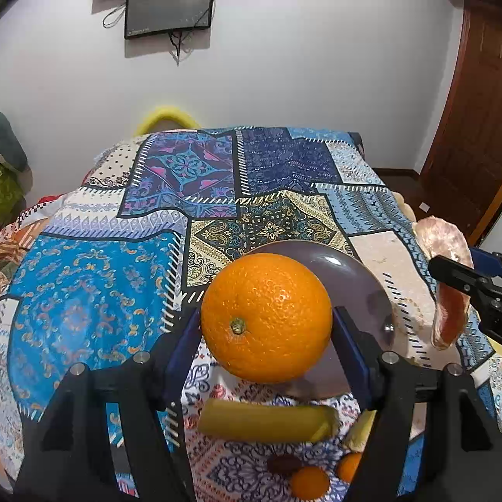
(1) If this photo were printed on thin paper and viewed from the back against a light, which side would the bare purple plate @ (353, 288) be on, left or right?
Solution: left
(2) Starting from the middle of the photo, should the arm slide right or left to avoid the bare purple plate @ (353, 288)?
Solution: left
